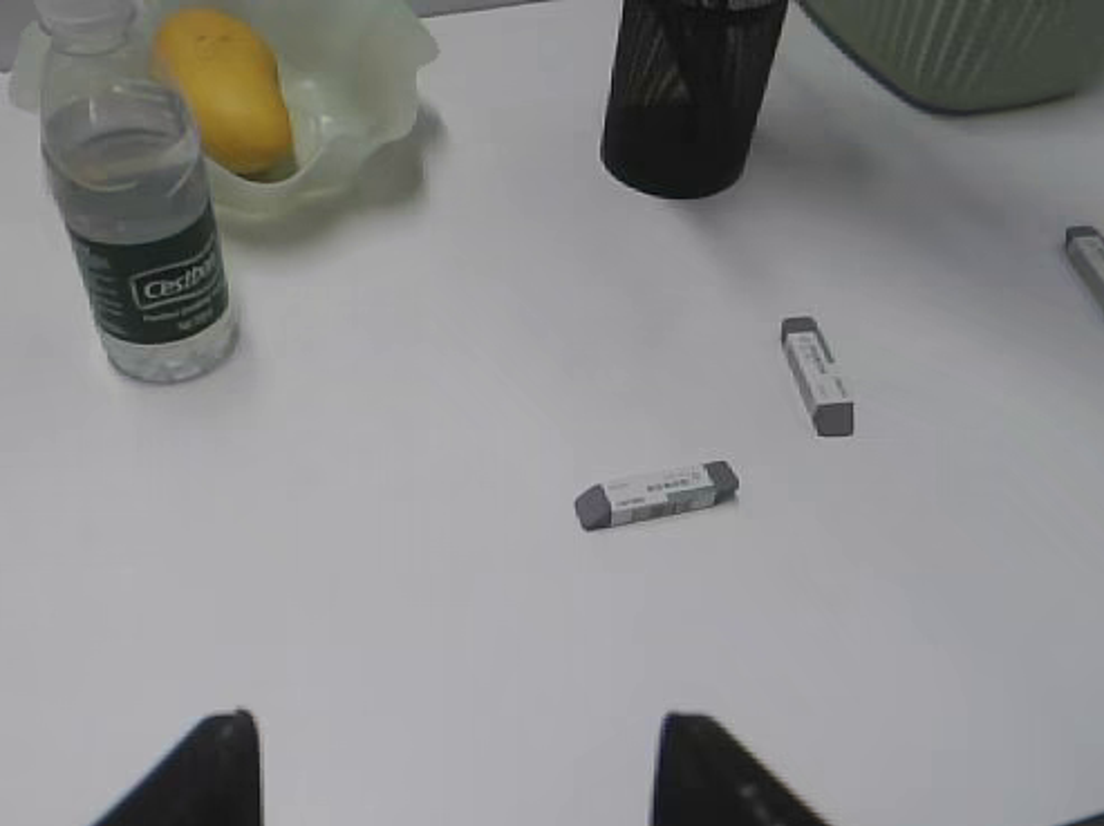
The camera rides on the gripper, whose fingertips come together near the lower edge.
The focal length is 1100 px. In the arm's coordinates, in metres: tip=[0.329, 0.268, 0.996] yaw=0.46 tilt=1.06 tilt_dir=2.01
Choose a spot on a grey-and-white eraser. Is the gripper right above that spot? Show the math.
Grey-and-white eraser: pixel (825, 392)
Where the gripper would land: below the picture
Gap right in the picture: about 0.171 m
Gap up in the picture: about 0.286 m
Picture right, in the arm's axes = (cos(yaw), sin(yaw)) = (cos(0.46), sin(0.46)) = (0.896, 0.444)
Picture up, in the arm's axes = (-sin(yaw), cos(yaw)) = (-0.444, 0.896)
Move = gap right * picture right + gap up * picture up = 0.171 * (0.896, 0.444) + 0.286 * (-0.444, 0.896) = (0.026, 0.332) m
Goal = tip + move = (0.329, 0.268) + (0.026, 0.332) = (0.355, 0.600) m
Length of the move = sqrt(0.026^2 + 0.332^2) = 0.333 m
Lined up (within 0.02 m)? 0.333 >= 0.02, so no
